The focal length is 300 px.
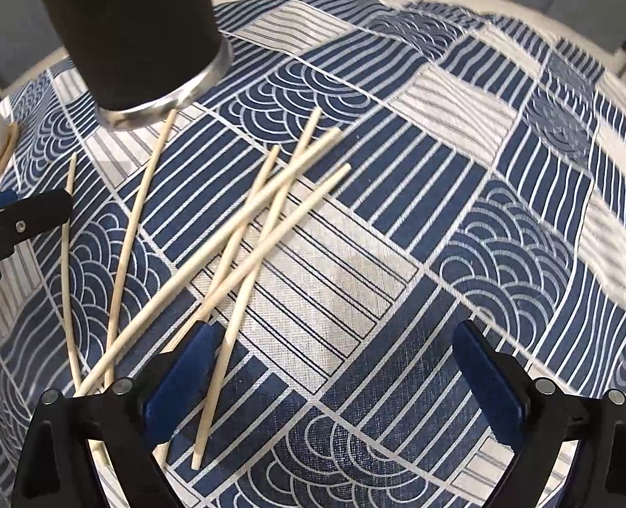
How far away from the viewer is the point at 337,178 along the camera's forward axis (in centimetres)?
14.3

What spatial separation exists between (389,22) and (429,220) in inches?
7.79

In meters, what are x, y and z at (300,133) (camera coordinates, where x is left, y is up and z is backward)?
(0.007, 0.065, -0.153)

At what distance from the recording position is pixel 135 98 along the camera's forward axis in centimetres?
14.6

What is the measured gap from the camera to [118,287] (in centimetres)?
12.3

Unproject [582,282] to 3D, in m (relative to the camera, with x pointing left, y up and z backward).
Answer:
(-0.159, -0.019, -0.122)

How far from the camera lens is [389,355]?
116mm

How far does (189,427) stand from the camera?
0.106m

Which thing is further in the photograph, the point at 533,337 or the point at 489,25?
the point at 489,25

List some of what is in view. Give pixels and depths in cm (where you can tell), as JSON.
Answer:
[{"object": "table", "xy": [501, 191], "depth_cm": 14.1}, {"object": "tall dark cup", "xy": [133, 16]}]

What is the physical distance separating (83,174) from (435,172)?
218 millimetres

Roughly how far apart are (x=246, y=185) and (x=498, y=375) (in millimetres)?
133

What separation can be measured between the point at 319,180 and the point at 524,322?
126 millimetres

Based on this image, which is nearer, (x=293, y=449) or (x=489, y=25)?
(x=293, y=449)

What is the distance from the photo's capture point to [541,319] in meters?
0.117

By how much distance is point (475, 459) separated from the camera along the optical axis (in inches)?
3.83

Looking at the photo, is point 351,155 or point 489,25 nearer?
point 351,155

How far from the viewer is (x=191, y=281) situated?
0.416 ft
